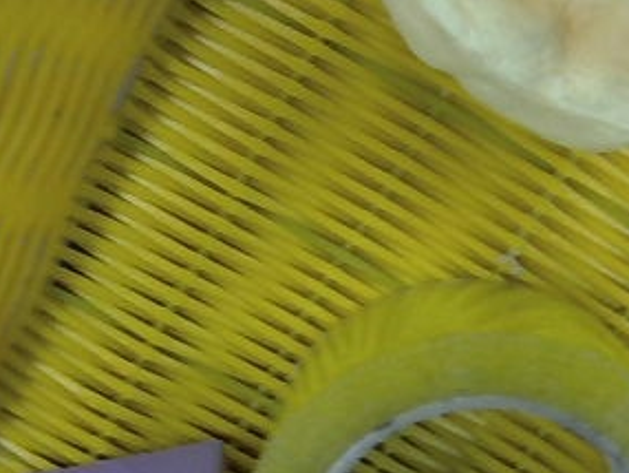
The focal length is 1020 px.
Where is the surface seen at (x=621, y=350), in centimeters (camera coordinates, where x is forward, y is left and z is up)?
(23.9, -7.3, -2.7)

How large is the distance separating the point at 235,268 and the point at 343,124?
0.046m

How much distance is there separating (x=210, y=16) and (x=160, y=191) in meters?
0.045

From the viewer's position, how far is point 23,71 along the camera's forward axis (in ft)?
0.735

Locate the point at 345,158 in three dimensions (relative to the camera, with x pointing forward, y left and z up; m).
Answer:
(0.256, -0.008, 0.019)

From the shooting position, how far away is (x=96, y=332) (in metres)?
0.267

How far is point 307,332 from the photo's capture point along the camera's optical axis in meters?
0.266

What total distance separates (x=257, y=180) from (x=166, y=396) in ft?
0.206

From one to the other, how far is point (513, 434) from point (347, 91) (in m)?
0.100

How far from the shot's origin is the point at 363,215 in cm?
25.9

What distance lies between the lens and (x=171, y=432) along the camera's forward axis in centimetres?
27.1

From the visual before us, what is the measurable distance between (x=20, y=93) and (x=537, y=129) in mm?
112

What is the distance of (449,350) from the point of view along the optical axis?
0.703ft

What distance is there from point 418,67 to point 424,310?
59 mm

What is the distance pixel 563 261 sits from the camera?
0.846 feet

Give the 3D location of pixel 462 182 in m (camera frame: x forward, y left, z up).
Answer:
(0.256, -0.037, 0.013)

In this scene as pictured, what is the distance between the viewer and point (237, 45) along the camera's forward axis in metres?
0.253

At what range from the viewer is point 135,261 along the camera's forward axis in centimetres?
26.4
